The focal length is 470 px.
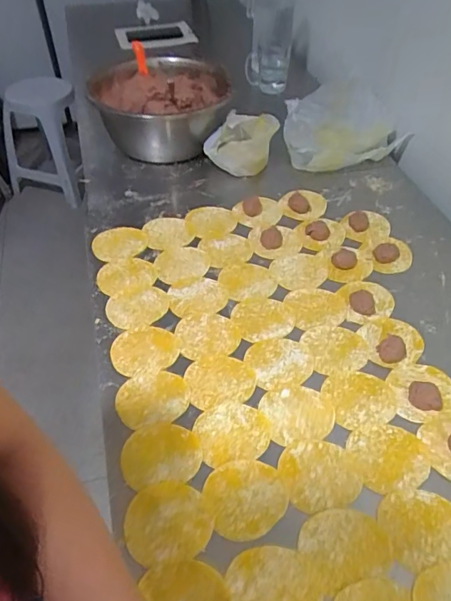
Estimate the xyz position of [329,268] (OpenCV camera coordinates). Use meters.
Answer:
(0.160, -0.049, 0.727)

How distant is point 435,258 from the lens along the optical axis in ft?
2.393

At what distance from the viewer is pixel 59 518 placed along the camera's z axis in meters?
0.325

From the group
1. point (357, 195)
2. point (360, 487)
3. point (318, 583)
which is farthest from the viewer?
point (357, 195)

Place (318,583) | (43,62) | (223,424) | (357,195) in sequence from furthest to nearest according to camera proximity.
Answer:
(43,62) → (357,195) → (223,424) → (318,583)

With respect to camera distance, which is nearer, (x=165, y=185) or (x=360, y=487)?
(x=360, y=487)

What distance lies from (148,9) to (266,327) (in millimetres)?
1298

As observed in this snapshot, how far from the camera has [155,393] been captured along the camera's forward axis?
0.575 m

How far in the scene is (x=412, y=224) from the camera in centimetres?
79.1

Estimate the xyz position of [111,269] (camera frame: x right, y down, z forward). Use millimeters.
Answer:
(-176, -48, 730)

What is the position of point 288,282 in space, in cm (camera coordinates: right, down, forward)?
(9.4, -2.7, 70.4)

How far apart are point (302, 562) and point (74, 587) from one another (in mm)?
225

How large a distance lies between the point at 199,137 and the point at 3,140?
5.382 feet

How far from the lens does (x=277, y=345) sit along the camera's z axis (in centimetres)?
62.5

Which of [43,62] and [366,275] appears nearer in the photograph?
[366,275]

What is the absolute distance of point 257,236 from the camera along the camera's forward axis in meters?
0.779

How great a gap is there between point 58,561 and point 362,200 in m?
0.714

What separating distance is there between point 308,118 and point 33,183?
1.569 meters

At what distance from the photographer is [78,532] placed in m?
0.326

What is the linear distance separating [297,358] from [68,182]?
1774 mm

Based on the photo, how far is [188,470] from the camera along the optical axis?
0.512 meters

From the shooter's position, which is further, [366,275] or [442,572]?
[366,275]

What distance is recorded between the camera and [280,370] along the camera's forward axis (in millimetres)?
601
